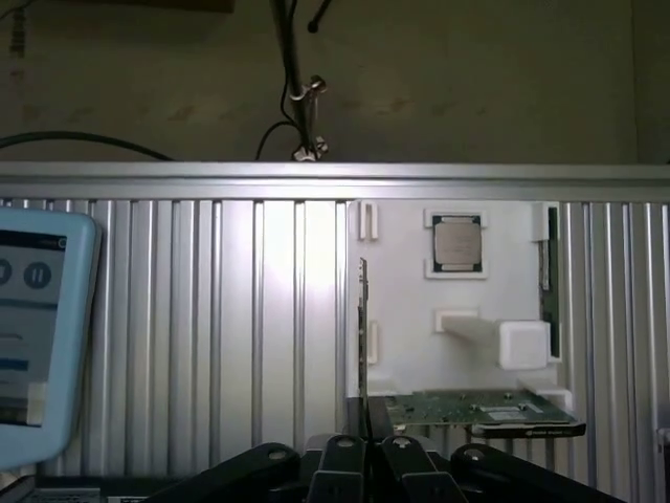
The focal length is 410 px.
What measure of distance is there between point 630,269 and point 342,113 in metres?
1.03

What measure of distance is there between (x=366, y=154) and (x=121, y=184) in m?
0.96

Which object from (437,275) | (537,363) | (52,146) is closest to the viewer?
(537,363)

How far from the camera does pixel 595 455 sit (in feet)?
1.28

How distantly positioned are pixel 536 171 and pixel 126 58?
1343mm

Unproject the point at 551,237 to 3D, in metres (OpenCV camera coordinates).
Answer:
(0.195, -0.017, 0.367)

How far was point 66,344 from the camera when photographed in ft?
1.16

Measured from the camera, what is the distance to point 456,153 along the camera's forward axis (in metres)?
1.28

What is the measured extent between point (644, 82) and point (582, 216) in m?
1.25

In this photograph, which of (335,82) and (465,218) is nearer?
(465,218)

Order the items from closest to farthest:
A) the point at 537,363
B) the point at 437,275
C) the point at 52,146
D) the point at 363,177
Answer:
the point at 537,363
the point at 437,275
the point at 363,177
the point at 52,146

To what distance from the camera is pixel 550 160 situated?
128.2 centimetres

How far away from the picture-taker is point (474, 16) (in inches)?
52.09

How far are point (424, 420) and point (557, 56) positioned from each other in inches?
56.42

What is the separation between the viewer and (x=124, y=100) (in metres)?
1.27

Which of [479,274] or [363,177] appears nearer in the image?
[479,274]

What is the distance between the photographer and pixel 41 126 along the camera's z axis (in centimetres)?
125.9

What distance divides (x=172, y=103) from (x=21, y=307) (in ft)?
3.54

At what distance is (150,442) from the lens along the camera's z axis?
382 mm

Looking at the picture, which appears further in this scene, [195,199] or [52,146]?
[52,146]

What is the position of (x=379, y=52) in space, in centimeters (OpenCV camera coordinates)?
(14.4, -64.7, 130.3)

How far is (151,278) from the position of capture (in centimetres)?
39.3

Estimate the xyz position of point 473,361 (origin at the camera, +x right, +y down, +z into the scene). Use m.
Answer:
(0.129, 0.097, 0.381)
